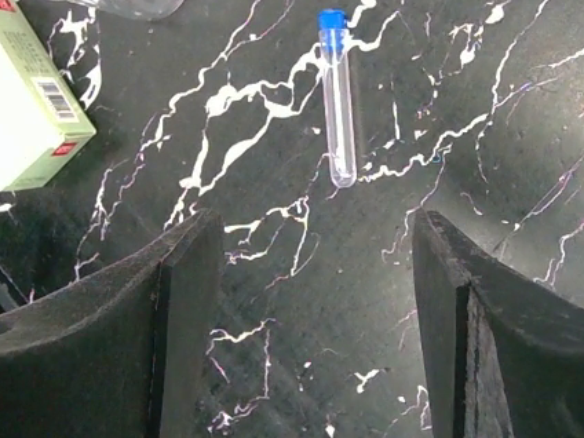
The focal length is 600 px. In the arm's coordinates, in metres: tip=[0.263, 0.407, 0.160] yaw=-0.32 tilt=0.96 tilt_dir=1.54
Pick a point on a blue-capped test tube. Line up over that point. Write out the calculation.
Blue-capped test tube: at (334, 21)
Spot straight below the gripper: (438, 197)
Gap right in the picture ≈ -0.047 m
Gap up in the picture ≈ 0.084 m
Picture right, in the arm's axes = (cos(yaw), sin(yaw)) = (cos(-0.32), sin(-0.32)) = (0.949, -0.315)
Picture up, in the arm's axes = (-sin(yaw), cos(yaw)) = (0.315, 0.949)
Move = gap right × picture right + gap up × picture up = -0.047 × (0.949, -0.315) + 0.084 × (0.315, 0.949) = (-0.018, 0.095) m
Goal = tip + move = (0.263, 0.407) + (-0.018, 0.095) = (0.245, 0.502) m
Distance to move = √((-0.018)² + 0.095²) = 0.097 m
Lined up before moving (within 0.02 m)? 0.097 ≥ 0.02, so no
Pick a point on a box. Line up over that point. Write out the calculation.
Box: at (17, 115)
Spot straight below the gripper: (438, 197)
Gap right in the picture ≈ -0.225 m
Gap up in the picture ≈ 0.043 m
Picture right, in the arm's axes = (cos(yaw), sin(yaw)) = (cos(-0.32), sin(-0.32)) = (0.949, -0.315)
Picture up, in the arm's axes = (-sin(yaw), cos(yaw)) = (0.315, 0.949)
Move = gap right × picture right + gap up × picture up = -0.225 × (0.949, -0.315) + 0.043 × (0.315, 0.949) = (-0.200, 0.112) m
Goal = tip + move = (0.263, 0.407) + (-0.200, 0.112) = (0.063, 0.519) m
Distance to move = √((-0.200)² + 0.112²) = 0.229 m
Lined up before moving (within 0.02 m)? 0.229 ≥ 0.02, so no
